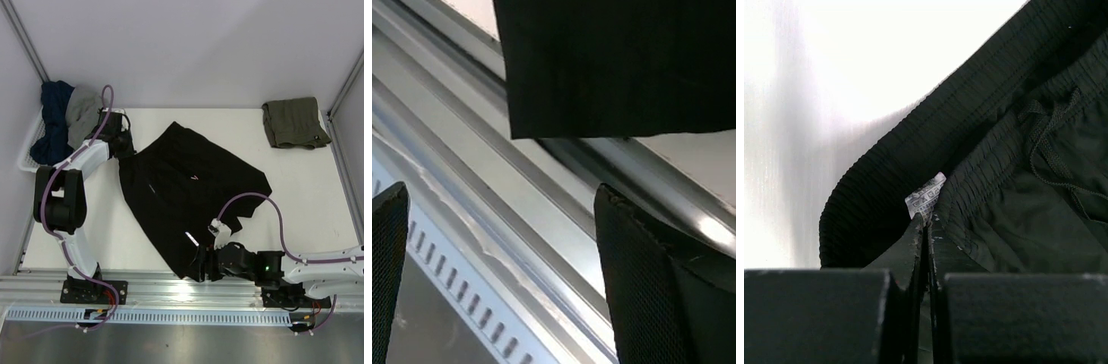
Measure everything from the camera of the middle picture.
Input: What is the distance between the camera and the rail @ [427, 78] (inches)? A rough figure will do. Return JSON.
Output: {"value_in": 10}
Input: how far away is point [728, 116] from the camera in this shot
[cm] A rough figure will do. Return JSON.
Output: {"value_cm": 15}
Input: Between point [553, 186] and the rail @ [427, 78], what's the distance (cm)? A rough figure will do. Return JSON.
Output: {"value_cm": 10}
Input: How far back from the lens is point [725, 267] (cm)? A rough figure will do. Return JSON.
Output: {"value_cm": 8}
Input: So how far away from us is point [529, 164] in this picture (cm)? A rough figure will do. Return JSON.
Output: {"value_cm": 20}
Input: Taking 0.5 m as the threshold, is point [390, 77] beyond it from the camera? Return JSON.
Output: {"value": false}
